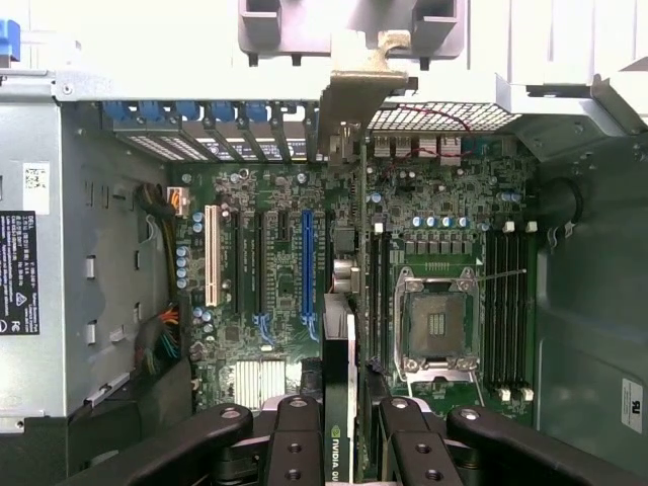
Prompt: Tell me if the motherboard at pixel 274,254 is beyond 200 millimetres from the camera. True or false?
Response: True

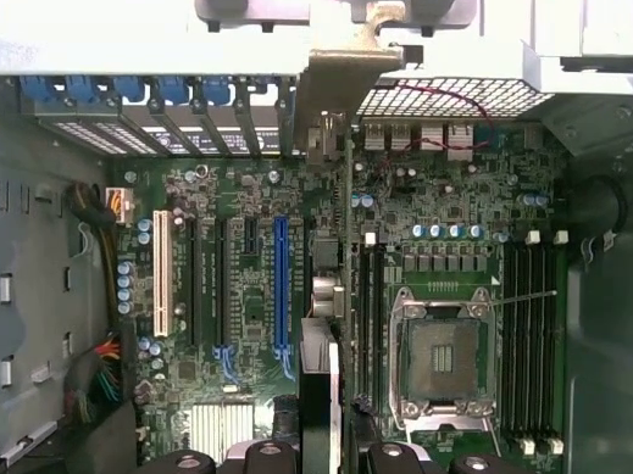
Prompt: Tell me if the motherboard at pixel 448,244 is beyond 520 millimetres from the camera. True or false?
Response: False

